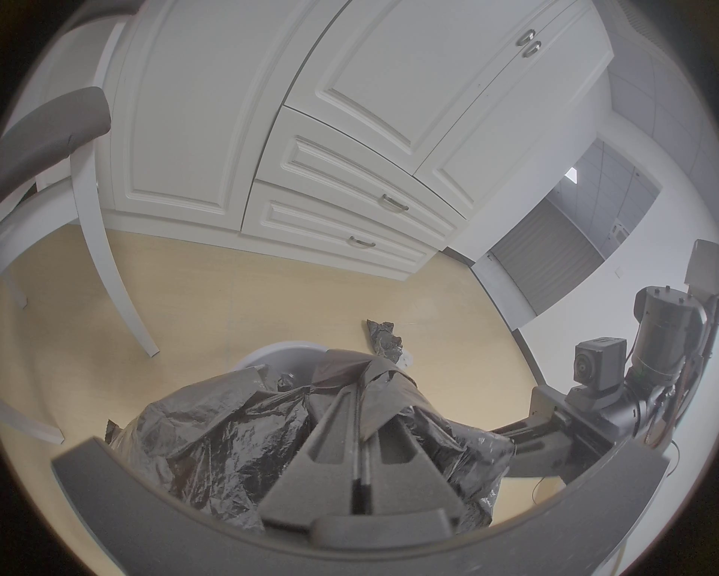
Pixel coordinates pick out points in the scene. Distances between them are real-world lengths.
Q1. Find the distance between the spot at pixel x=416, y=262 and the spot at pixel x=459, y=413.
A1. roughly 69.5 cm

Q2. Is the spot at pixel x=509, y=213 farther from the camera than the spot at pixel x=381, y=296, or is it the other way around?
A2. Probably the spot at pixel x=509, y=213.

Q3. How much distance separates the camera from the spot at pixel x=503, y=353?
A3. Roughly 127.7 cm from the viewpoint.

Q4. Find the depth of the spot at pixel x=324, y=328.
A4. Around 58.0 cm.

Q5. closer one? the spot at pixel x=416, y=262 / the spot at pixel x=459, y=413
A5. I'd say the spot at pixel x=459, y=413.

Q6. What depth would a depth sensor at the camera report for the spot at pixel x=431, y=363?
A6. That's 75.2 cm.

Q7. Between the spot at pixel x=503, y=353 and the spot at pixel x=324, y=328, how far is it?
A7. Somewhere around 149.3 cm.

